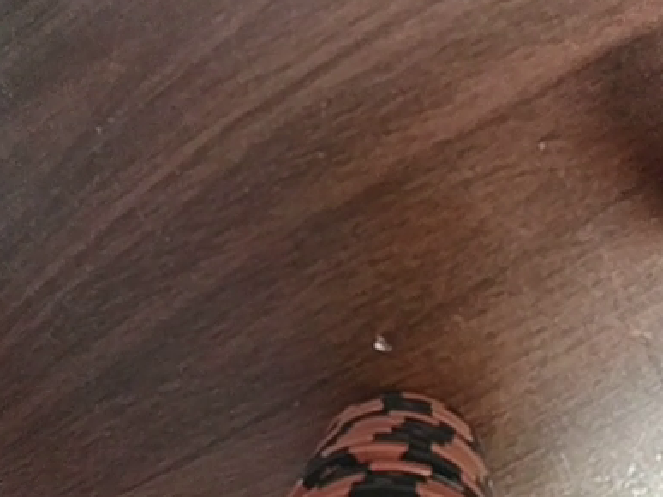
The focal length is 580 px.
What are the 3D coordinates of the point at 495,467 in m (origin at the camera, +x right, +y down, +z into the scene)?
(0.036, 0.049, 0.120)

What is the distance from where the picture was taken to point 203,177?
13.2 centimetres

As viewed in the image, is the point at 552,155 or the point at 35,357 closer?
the point at 552,155

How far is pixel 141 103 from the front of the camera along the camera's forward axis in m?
0.135

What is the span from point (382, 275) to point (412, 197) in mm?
18

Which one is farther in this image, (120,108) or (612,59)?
(120,108)

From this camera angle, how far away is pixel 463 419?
0.394 ft

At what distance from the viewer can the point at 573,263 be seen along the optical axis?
0.379ft

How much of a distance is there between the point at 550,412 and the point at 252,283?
2.86 inches

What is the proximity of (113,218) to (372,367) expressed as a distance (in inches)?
2.85

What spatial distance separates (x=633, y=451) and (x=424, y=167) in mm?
81

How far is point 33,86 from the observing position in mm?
141

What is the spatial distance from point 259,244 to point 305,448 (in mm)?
48

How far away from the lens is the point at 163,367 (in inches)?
5.31

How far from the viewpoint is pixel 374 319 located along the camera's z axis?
4.90 inches

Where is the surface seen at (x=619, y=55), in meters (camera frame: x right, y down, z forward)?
(0.062, -0.044, 0.112)

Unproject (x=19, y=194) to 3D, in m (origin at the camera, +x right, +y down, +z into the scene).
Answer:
(-0.085, -0.015, 0.143)

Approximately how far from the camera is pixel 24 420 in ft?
0.476

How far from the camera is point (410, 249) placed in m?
0.123

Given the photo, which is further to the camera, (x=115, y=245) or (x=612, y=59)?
(x=115, y=245)

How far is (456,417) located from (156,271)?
0.252ft
